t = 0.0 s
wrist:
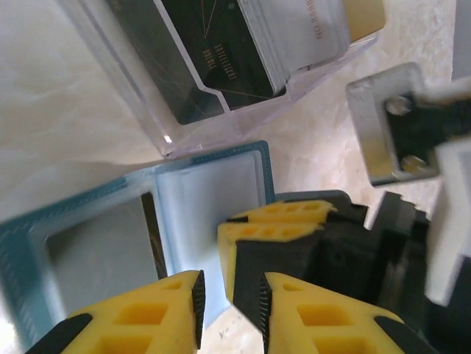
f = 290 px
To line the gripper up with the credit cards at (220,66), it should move 0.5 cm to the left and 6.2 cm up.
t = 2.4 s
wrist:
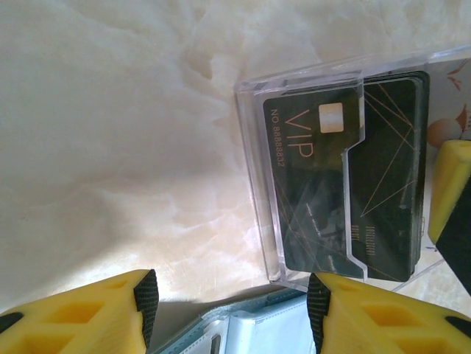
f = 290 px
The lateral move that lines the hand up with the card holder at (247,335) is 0.7 cm to the right.
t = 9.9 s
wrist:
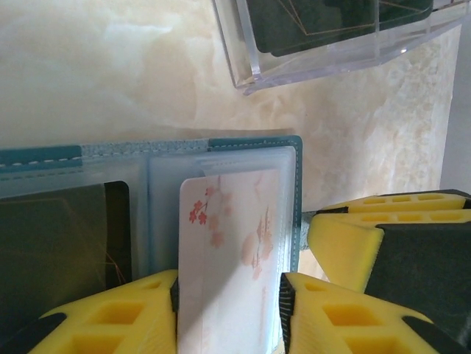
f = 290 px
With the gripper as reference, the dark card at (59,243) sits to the left.
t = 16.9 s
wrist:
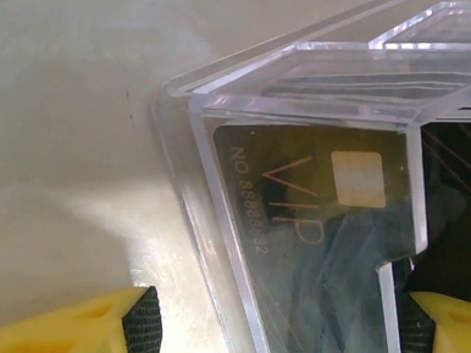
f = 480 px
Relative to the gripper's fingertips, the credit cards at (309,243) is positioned 0.5 cm to the right, 1.7 cm up and 0.0 cm back.
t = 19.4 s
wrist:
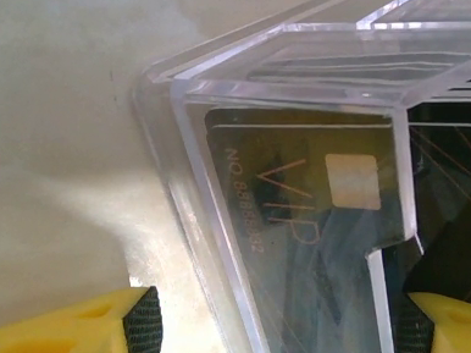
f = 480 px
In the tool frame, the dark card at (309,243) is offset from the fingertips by 0.5 cm to the right, 1.5 cm up and 0.2 cm forward.
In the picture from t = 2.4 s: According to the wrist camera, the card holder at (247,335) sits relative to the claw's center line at 6.0 cm down.
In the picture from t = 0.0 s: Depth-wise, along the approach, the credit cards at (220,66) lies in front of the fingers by 5.5 cm.
